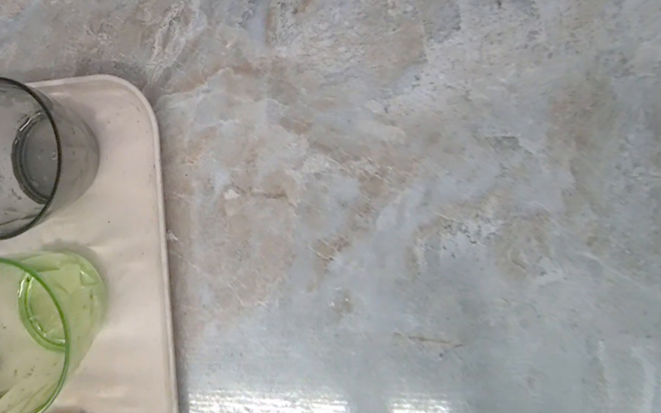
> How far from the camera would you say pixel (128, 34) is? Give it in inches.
~12.2 in
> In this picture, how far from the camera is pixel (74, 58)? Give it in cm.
~30.9 cm
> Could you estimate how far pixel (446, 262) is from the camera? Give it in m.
~0.328 m
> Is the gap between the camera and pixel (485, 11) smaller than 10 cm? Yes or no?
no
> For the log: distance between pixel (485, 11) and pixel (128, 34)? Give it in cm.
~19.4 cm
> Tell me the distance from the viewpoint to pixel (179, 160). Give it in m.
~0.317 m
